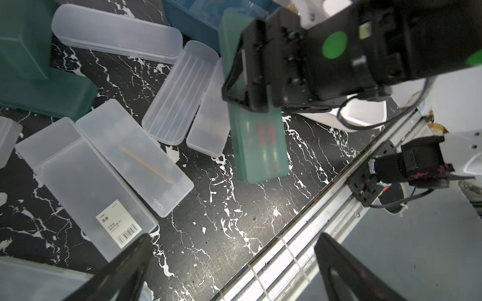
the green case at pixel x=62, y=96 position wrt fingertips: 268 mm to the left, then 35 mm up, then 204 mm forward
